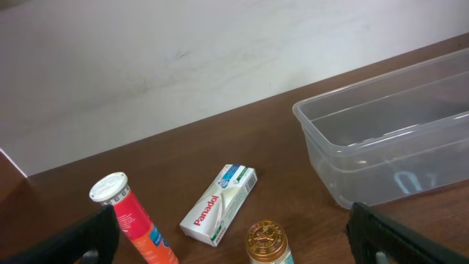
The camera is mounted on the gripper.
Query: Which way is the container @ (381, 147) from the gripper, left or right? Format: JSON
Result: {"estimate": "right"}
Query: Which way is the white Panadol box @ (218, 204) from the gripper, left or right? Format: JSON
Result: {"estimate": "left"}
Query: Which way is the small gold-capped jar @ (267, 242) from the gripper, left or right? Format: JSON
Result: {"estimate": "right"}
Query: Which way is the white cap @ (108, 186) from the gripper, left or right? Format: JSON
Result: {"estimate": "left"}
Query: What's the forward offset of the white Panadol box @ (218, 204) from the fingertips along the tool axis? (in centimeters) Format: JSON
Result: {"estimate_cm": 16.3}
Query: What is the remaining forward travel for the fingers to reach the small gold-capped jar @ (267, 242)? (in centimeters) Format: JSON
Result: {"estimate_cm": 7.5}
